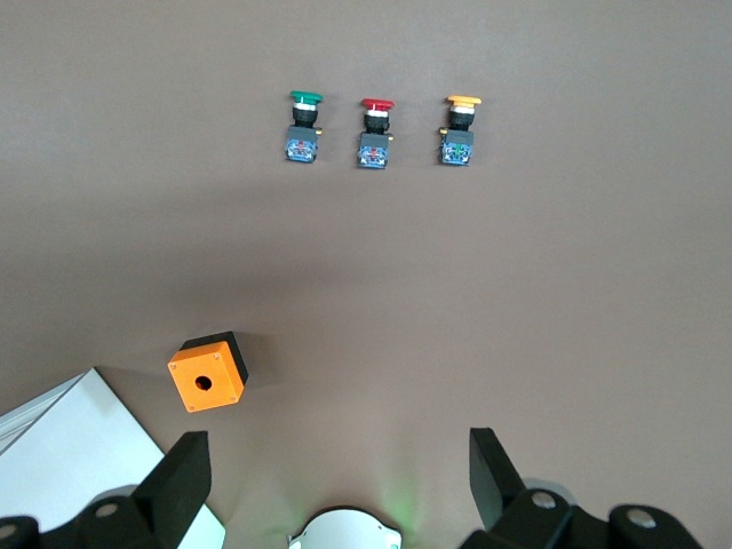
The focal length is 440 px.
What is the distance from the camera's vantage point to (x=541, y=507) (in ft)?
0.33

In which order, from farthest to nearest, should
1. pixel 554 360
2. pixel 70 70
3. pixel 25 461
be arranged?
pixel 554 360 → pixel 70 70 → pixel 25 461

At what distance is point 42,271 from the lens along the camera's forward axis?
1.917ft

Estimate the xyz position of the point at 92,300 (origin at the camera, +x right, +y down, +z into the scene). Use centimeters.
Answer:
(-37.8, 3.3, 59.9)

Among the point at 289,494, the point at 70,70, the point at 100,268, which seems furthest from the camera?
the point at 289,494

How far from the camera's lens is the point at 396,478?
27.89 inches

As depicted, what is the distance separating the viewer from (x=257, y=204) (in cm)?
56.2

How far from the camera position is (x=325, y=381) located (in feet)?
2.12

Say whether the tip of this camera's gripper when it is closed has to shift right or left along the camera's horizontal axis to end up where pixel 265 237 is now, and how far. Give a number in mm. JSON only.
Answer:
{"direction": "left", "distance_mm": 123}

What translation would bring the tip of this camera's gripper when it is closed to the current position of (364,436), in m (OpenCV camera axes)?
(0.004, 0.187, 0.516)

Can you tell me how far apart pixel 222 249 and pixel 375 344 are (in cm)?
24.6

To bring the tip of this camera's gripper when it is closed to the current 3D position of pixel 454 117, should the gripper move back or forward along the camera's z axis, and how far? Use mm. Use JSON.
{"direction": "forward", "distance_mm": 347}

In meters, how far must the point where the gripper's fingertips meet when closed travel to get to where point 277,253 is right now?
0.44

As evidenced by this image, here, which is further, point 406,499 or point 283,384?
point 406,499

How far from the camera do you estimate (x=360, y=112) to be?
529mm

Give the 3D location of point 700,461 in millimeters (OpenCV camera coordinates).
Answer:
(536, 299, 708)

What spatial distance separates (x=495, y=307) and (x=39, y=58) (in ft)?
2.08

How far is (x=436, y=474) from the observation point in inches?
27.82

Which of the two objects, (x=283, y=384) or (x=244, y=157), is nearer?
(x=244, y=157)

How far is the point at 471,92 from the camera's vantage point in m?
0.52

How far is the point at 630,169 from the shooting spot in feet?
1.83

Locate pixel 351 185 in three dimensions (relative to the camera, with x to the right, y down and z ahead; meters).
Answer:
(-0.021, -0.114, 0.557)

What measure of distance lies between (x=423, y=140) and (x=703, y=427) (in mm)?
627

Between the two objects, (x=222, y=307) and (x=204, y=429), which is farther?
(x=204, y=429)

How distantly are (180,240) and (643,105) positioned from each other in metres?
0.60

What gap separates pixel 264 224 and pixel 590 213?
1.390 ft

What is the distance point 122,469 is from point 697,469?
875 mm
